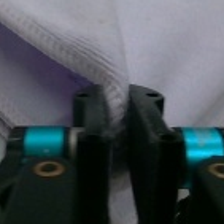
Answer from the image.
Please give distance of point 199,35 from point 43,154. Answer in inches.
About 5.6 inches.

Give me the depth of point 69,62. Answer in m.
0.101 meters, roughly.

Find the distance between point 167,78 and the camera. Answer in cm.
16.5 centimeters or so.

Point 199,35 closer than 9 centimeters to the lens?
no

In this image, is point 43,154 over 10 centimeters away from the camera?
no

